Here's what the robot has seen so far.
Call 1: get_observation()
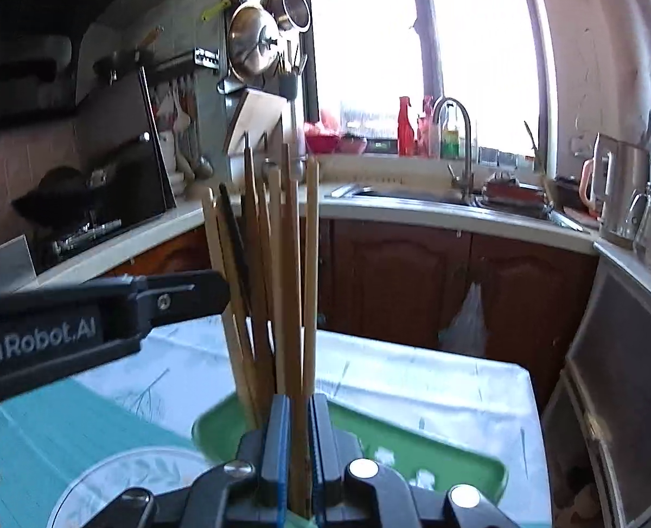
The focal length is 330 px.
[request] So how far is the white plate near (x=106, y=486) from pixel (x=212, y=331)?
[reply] About 28.6 cm apart.
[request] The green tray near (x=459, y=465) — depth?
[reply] 11.6 cm.
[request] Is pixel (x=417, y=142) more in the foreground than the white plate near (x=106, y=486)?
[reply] no
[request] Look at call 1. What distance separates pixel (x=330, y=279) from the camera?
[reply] It's 92.0 cm away.
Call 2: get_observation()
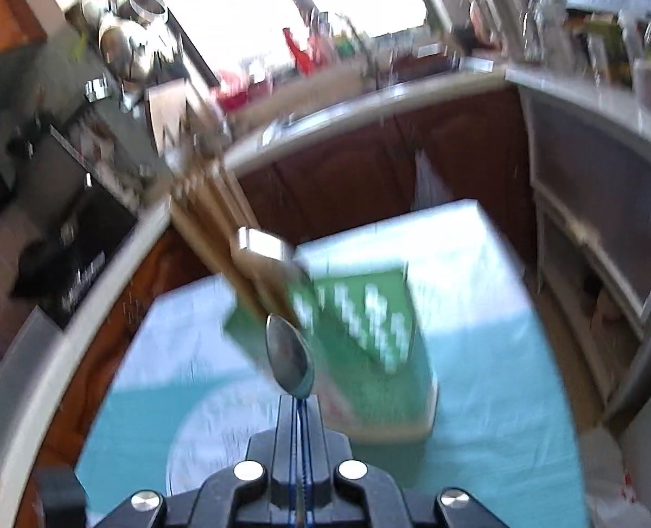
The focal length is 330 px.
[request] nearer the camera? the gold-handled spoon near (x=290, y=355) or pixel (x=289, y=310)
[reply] The gold-handled spoon near (x=290, y=355) is the nearer one.
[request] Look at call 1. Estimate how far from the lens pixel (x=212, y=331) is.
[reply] 47.1 cm or so.
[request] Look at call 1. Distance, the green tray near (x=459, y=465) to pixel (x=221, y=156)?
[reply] It comes to 114.5 cm.
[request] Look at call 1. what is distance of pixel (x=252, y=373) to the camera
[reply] I'd say 14.4 cm.
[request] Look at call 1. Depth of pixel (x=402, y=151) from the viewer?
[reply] Roughly 129.4 cm from the viewpoint.
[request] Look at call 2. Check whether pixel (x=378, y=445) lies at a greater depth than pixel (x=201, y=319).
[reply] no
